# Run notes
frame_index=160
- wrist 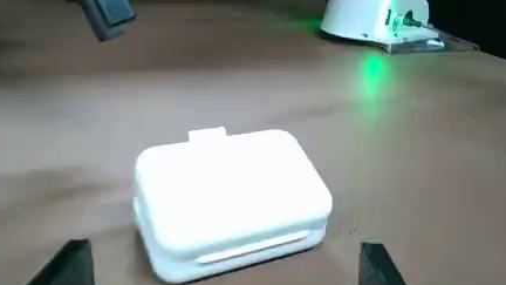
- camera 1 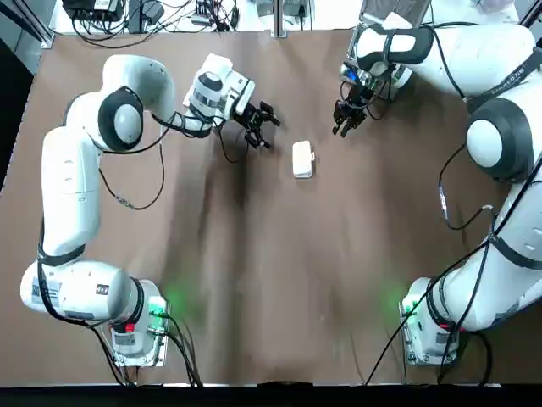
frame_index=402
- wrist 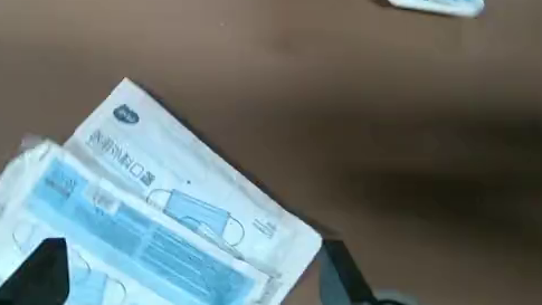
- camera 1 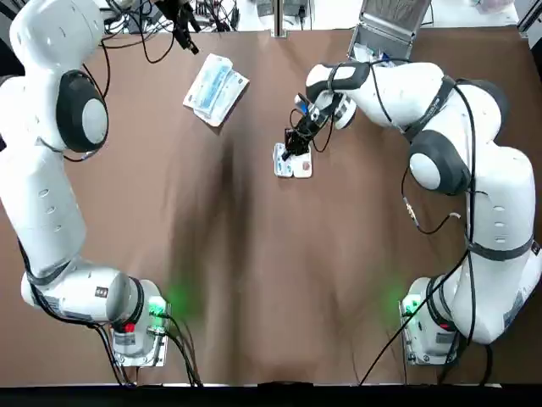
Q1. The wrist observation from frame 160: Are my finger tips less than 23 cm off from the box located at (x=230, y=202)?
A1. Yes

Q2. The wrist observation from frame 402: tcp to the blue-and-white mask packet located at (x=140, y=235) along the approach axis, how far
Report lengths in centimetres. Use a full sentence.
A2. In the gripper's forward direction, the gap from the tips to the blue-and-white mask packet located at (x=140, y=235) measures 20.3 cm.

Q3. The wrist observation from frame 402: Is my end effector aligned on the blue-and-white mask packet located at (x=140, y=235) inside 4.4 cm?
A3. No

